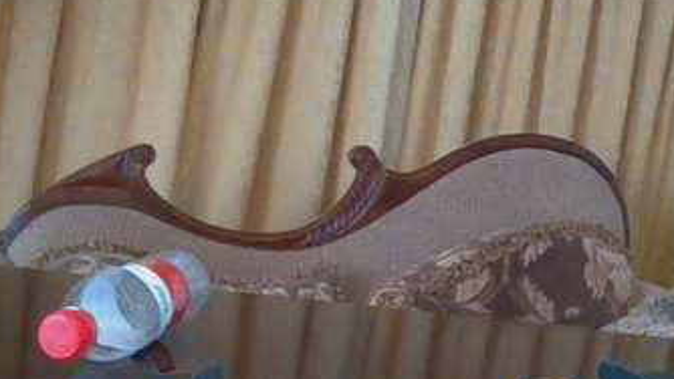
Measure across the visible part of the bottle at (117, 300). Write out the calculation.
True size ~ 6.7 cm
Edges: (98, 270), (145, 345)
Size in the image = sqrt((145 - 98)**2 + (345 - 270)**2) = 89 px
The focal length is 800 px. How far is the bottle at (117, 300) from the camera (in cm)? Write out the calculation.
Depth = focal length * true size / size in the image = 800 * 6.7 / 89 = 60.2 cm
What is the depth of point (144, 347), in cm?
60.5
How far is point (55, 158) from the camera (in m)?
2.421
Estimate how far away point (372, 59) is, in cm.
257.6
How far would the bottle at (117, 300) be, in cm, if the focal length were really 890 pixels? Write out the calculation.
Depth = focal length * true size / size in the image = 890 * 6.7 / 89 = 67.0 cm
